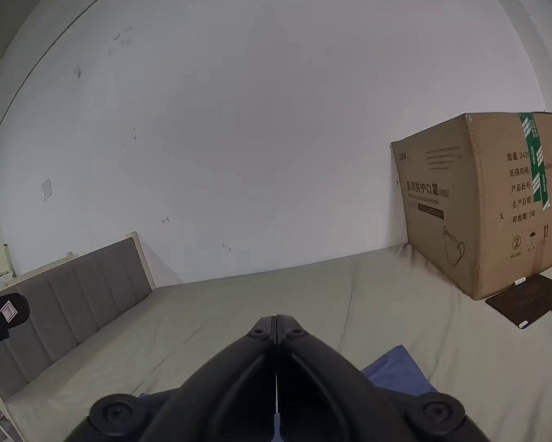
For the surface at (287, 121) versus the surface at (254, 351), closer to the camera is the surface at (254, 351).
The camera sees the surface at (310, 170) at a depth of 1.07 metres.
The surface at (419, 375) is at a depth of 0.32 metres.
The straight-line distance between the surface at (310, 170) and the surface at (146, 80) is 1.16 metres.
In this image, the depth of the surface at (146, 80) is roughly 1.11 metres.
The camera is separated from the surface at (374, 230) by 1.08 metres.
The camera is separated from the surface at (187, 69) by 1.07 metres.
